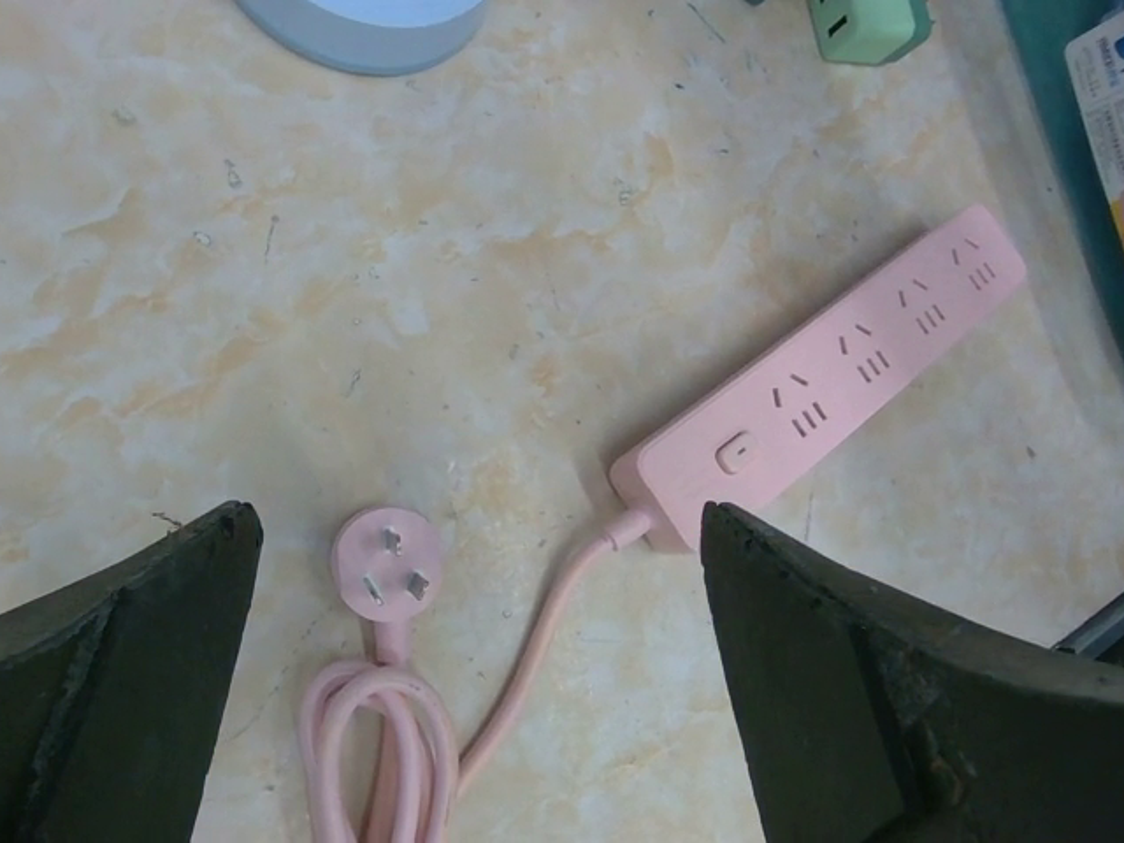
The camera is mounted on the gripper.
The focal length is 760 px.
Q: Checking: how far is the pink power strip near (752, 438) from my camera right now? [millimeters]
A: 277
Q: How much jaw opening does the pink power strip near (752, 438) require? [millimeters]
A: 45
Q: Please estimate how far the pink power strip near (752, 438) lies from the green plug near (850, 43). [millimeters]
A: 210
